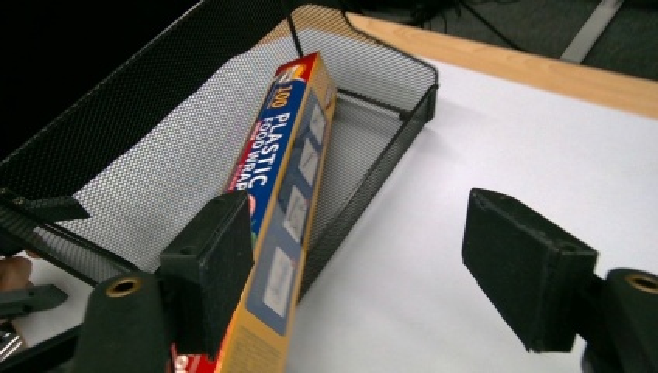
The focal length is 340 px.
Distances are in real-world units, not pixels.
Going straight from the point at <500, 22> to the point at <179, 227> covers 1637 mm.
Going straight from the point at <514, 277> to the point at <187, 244> covers 74 mm.
Going straight from the point at <396, 126> to the point at <380, 347> covers 223 mm.
The point at <602, 86> has a depth from the camera of 370 mm.
